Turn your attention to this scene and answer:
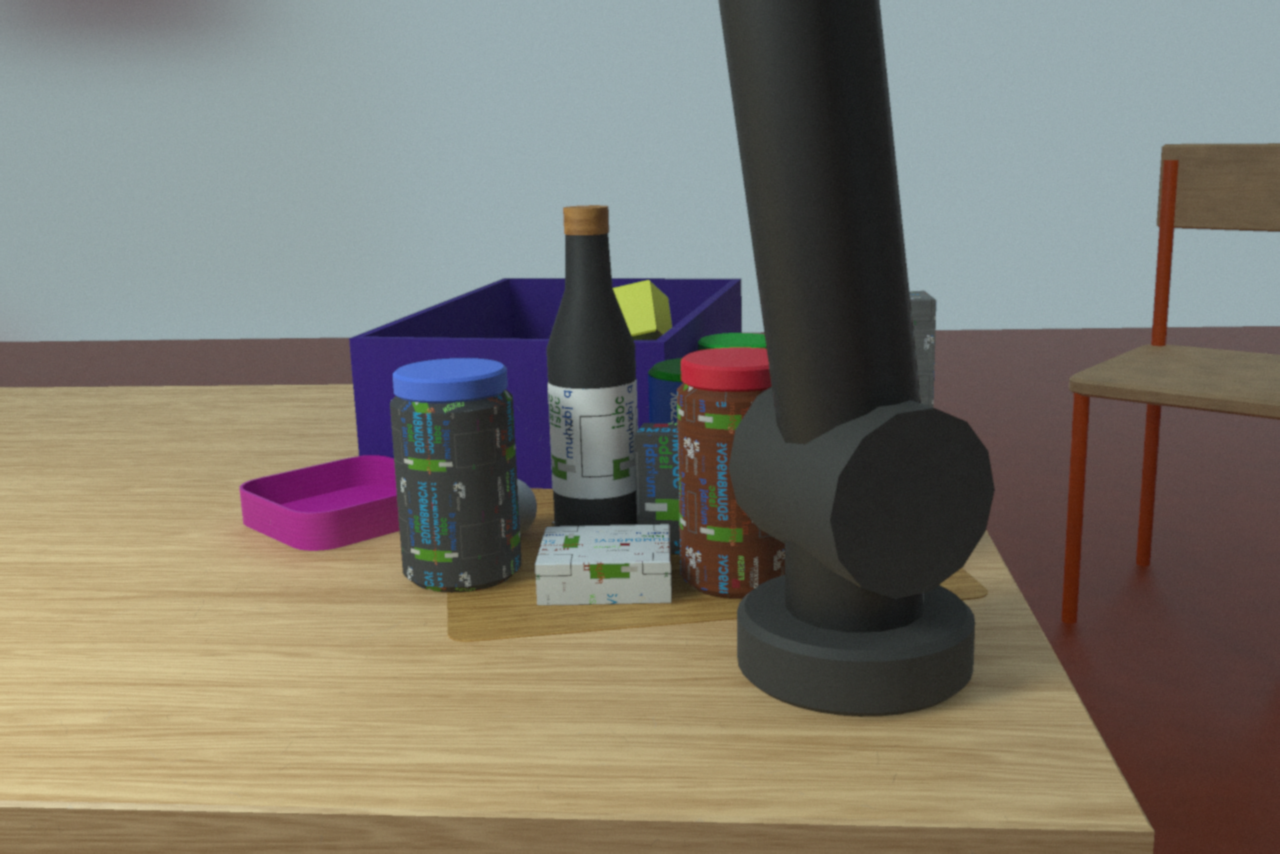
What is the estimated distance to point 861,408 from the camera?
610mm

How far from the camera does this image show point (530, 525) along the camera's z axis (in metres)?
0.900

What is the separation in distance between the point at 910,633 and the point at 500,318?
0.802 metres

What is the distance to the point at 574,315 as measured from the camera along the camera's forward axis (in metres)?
0.837

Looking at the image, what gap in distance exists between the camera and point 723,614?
0.758 meters

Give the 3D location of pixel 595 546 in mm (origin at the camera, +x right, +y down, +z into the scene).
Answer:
(-28, 75, 800)

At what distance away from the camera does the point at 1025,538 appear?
2.823 metres

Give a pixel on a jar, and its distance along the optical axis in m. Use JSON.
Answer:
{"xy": [456, 474], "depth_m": 0.780}

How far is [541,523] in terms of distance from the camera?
93.6 cm

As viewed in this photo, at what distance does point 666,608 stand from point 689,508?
0.062 meters

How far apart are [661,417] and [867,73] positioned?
385 millimetres

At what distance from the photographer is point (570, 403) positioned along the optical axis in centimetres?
84.3

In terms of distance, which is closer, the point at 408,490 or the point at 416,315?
the point at 408,490

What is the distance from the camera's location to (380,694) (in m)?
0.667

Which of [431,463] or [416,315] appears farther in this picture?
[416,315]

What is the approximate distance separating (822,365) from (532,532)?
1.200 ft

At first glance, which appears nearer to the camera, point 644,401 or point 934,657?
point 934,657

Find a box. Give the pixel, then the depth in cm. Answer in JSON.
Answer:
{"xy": [604, 565], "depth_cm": 77.1}

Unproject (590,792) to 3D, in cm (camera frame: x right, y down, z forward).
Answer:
(-2.2, 16.2, 56.5)
